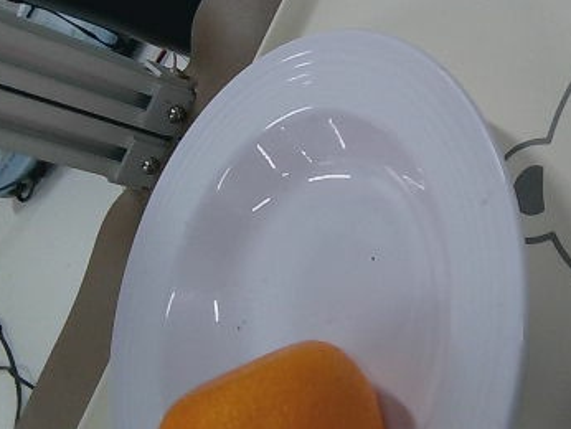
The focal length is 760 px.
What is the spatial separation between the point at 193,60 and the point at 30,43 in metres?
0.091

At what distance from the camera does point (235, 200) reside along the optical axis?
0.322 meters

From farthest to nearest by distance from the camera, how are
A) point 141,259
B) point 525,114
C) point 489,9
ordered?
point 141,259 > point 489,9 > point 525,114

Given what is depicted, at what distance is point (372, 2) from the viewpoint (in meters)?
0.336

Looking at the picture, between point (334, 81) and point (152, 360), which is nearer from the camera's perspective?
point (334, 81)

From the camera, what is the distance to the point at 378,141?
26.9cm

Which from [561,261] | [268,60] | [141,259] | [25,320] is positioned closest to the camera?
[561,261]

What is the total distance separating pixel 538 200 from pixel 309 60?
10.1 cm

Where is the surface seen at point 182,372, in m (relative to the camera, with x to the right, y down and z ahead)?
(-0.041, 0.064, 0.322)

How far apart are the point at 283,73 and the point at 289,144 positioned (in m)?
0.028

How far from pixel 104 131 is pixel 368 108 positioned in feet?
0.616

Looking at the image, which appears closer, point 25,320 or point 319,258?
point 319,258

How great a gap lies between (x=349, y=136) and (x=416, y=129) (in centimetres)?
4.2

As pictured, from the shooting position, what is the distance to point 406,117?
247 millimetres

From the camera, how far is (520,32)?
0.274 m

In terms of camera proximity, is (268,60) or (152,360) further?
(152,360)

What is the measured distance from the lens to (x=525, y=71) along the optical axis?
26.8 centimetres

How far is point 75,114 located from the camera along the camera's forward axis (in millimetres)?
394

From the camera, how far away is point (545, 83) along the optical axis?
10.28 inches

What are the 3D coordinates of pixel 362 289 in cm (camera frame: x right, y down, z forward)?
(2.8, 2.7, 27.8)

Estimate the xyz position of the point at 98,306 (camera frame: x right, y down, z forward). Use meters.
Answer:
(-0.100, 0.049, 0.430)

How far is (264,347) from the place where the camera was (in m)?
0.305

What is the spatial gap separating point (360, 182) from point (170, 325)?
4.12 inches
